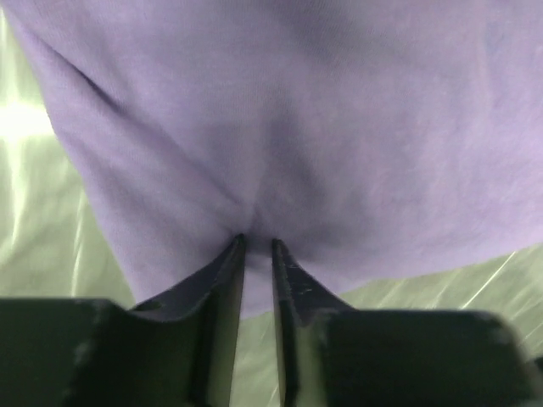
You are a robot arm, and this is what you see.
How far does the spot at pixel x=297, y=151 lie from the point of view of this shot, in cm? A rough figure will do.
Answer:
around 13 cm
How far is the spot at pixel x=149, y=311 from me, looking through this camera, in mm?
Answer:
around 68 mm
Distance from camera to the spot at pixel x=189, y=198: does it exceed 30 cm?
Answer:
no
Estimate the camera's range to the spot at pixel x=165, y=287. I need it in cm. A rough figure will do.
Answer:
around 15 cm
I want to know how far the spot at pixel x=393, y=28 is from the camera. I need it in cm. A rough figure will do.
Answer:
around 11 cm
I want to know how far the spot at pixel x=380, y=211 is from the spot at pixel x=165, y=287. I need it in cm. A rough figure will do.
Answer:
around 10 cm
